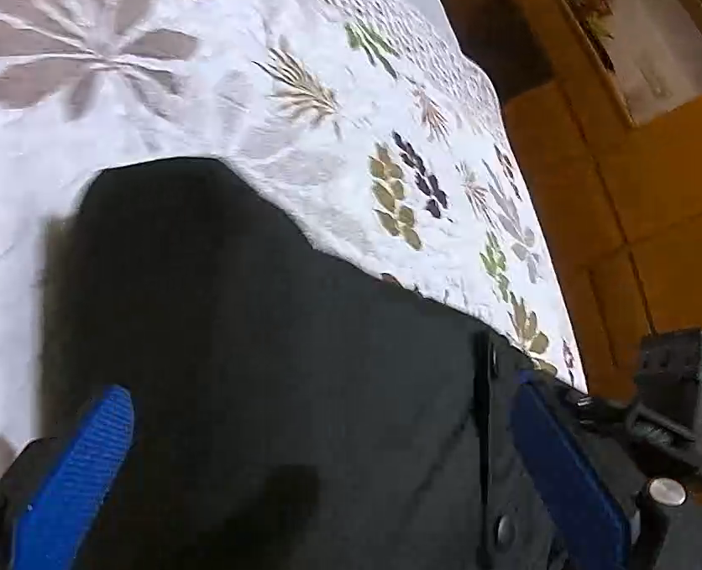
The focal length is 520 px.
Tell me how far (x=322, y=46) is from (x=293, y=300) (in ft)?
1.072

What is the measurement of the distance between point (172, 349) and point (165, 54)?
20.6 cm

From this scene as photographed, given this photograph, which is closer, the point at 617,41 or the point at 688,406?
the point at 688,406

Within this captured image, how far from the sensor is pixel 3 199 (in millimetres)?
160

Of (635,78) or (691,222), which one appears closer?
(691,222)

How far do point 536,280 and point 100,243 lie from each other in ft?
1.933

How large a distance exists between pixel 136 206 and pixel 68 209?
0.048 metres

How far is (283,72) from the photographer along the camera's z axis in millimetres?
356

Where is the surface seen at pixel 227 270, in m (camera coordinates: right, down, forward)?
(-0.038, -0.004, 0.155)

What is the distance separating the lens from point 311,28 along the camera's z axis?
0.408m

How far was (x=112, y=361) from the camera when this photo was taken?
146mm

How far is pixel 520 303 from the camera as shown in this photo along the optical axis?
0.560 metres

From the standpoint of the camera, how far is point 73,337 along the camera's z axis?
0.153 metres

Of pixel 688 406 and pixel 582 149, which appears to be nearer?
pixel 688 406

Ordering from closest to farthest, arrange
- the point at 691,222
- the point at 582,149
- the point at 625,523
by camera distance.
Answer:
1. the point at 625,523
2. the point at 691,222
3. the point at 582,149

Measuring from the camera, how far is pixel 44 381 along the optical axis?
0.505 ft

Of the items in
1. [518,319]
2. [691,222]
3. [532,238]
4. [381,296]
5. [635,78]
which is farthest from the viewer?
[635,78]

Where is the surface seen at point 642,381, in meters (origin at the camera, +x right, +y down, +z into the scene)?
(0.239, 0.082, 0.369)

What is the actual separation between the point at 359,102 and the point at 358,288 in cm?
28.6

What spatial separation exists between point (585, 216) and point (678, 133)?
455 millimetres

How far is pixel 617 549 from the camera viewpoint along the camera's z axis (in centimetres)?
6.8

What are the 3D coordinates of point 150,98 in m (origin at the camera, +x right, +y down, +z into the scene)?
(-0.106, -0.099, 0.247)

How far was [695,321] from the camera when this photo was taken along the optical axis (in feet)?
4.505
